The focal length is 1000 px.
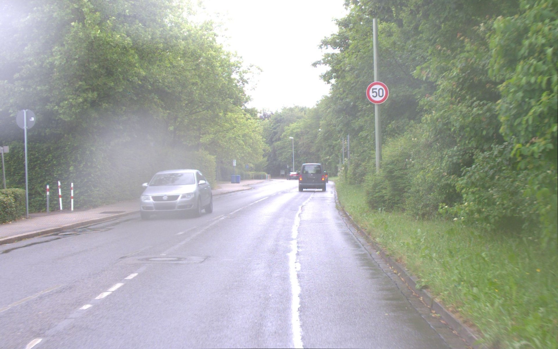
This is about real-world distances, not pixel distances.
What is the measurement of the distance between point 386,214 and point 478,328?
1375 centimetres

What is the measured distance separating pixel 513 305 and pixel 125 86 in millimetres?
32393

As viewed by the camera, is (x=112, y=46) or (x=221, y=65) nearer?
(x=112, y=46)

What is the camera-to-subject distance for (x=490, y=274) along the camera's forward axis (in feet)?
34.5

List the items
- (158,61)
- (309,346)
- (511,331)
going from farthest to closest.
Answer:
(158,61), (309,346), (511,331)

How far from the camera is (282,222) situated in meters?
26.0

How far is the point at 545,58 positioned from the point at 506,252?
165 inches

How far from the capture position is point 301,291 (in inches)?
465

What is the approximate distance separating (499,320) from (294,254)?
28.7 feet

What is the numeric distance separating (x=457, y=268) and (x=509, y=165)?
7.53ft

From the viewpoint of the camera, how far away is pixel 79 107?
123 ft

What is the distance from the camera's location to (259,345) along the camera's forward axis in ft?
27.8

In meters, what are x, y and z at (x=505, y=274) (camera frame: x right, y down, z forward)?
(2.45, 1.10, 10.67)

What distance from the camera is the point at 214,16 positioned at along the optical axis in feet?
196

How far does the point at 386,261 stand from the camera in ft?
51.0

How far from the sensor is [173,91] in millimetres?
44621

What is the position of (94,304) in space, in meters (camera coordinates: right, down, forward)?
(-1.97, 1.42, 10.72)

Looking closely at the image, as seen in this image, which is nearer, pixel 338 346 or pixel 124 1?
pixel 338 346

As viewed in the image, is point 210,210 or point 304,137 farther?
point 210,210

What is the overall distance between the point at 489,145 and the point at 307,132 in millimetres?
12289

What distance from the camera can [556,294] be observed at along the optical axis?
8.66 meters

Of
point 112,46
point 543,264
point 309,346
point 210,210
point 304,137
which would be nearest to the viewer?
point 309,346

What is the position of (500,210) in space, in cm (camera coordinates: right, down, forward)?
(277, 49, 1236)
